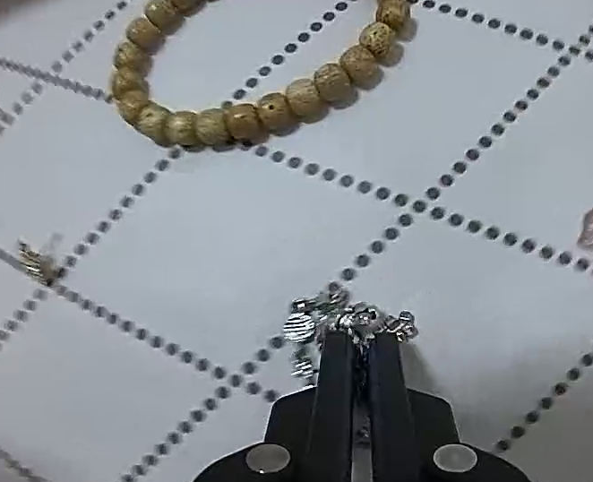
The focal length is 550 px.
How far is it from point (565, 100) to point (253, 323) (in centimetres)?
10.0

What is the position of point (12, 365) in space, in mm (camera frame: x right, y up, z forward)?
(-87, -38, 150)

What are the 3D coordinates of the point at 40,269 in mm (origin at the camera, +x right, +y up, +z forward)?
(-77, -9, 153)

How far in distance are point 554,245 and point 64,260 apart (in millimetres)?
134

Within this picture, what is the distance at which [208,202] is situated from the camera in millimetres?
146

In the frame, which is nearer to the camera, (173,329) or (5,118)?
(173,329)

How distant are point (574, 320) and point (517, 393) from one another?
0.023 metres

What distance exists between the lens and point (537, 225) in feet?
0.419

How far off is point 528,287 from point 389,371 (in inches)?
1.77

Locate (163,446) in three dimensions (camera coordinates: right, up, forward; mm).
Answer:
(-36, -54, 137)

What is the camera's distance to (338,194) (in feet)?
0.456

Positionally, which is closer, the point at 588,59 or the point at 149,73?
the point at 588,59

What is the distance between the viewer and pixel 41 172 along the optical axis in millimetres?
158

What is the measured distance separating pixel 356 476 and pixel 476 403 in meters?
0.034

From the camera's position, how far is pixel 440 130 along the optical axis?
0.137 meters

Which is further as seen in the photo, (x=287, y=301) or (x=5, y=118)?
(x=5, y=118)

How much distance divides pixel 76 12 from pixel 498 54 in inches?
5.41

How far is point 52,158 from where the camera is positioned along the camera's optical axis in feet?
0.520

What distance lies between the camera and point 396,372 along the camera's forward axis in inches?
4.18

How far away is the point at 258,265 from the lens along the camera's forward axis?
140mm

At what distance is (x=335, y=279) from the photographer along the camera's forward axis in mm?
136
